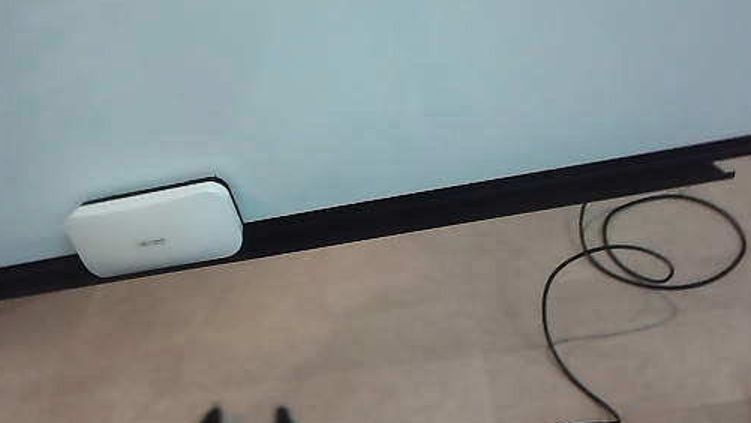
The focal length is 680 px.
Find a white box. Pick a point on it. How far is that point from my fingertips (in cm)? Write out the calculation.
Where the fingertips would meet: at (249, 416), depth ≈ 9.6 cm
White box: at (156, 225), depth ≈ 50.3 cm
Ahead = object depth - fingertip depth = 50.3 - 9.6 = 40.7 cm
Right of the fingertips ≈ -10.6 cm
Down from the fingertips ≈ 1.8 cm
Total distance = √(ahead² + right² + down²) = √(40.7² + (-10.6)² + 1.8²) = 42.1 cm
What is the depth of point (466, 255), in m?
1.443
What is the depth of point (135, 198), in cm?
50.8
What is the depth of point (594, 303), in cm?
124.0
